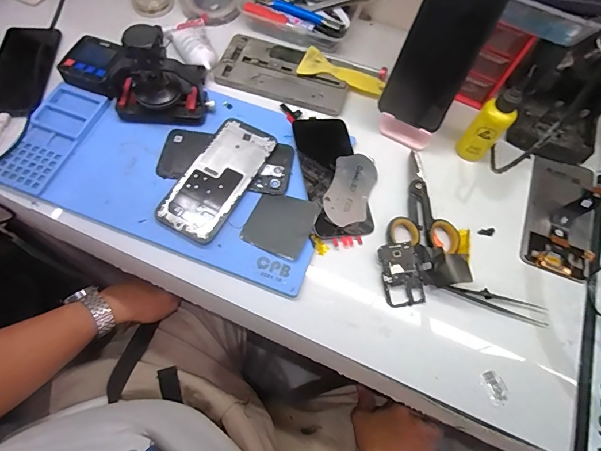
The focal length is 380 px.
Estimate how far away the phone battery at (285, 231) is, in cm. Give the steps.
Edges: (251, 212), (309, 239)
Physical size across the line of sight ≈ 7.1 cm
Size in pixels = √((309 - 251)² + (239 - 212)²) = 64 px
Distance from the camera = focal length × physical size / size in pixels = 380 × 7.1 / 64 = 42.2 cm
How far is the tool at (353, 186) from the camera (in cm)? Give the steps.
Edges: (360, 153), (338, 226)
Physical size across the line of sight ≈ 9.0 cm
Size in pixels = √((360 - 338)² + (226 - 153)²) = 76 px
Distance from the camera = focal length × physical size / size in pixels = 380 × 9.0 / 76 = 45.0 cm
